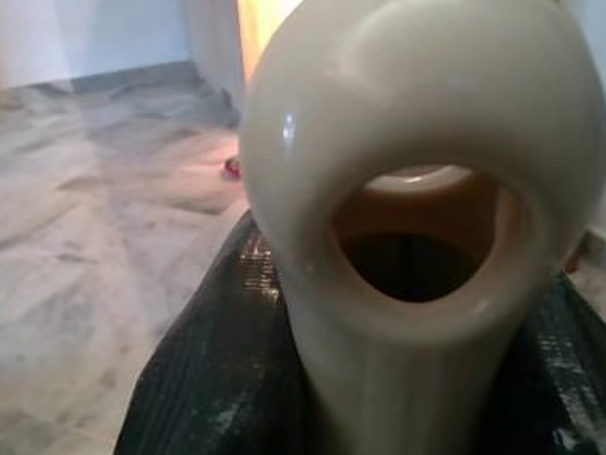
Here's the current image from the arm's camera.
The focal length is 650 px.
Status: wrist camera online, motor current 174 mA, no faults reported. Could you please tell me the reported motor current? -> 174 mA
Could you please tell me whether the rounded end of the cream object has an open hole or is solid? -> It has an open hole.
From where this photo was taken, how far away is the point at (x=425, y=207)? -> about 63mm
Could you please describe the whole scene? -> A glossy cream object with a rounded end fills much of the view, with dark, shiny material on either side of its lower part. Behind it is a pale, marble-like floor with grey veining, meeting a light wall. A warm yellow-orange glow shows near the top.
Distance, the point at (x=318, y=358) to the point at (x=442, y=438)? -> about 17mm
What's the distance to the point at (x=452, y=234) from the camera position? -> about 64mm
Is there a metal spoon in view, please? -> No, there isn't.
